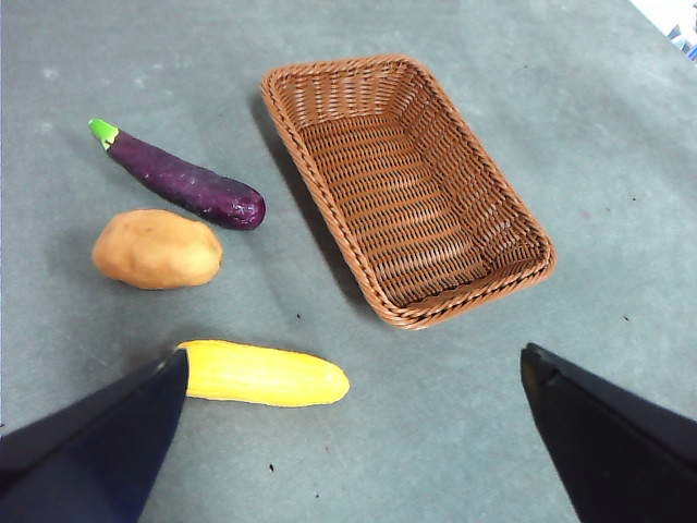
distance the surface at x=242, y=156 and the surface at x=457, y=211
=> about 9.1 inches
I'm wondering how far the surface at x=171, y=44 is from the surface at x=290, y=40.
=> about 5.6 inches
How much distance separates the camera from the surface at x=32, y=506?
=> about 3.0 inches
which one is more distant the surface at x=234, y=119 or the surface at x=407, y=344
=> the surface at x=234, y=119
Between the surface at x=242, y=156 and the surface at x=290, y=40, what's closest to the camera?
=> the surface at x=242, y=156
